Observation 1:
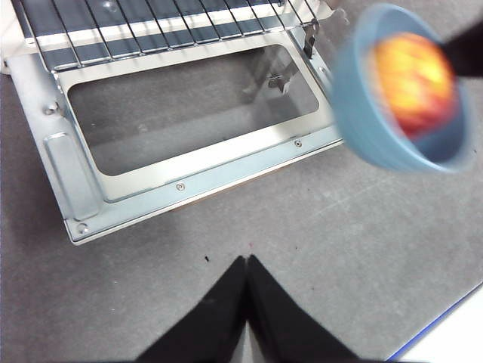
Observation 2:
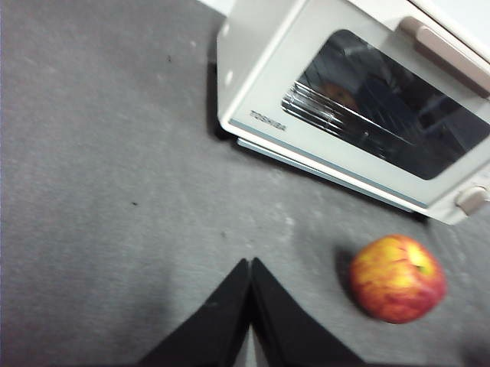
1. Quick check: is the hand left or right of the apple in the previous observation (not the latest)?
left
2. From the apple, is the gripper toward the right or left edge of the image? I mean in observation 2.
left
